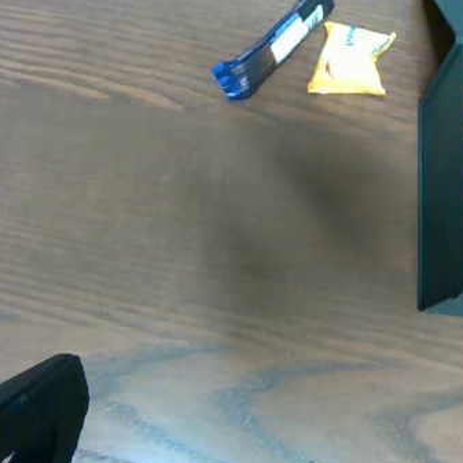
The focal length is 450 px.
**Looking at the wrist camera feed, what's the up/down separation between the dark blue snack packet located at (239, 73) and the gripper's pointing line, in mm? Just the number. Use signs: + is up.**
+23

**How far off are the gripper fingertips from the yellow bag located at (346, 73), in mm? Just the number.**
315

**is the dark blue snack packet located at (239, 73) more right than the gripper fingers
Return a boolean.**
false

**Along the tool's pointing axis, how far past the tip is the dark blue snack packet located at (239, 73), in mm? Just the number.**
298

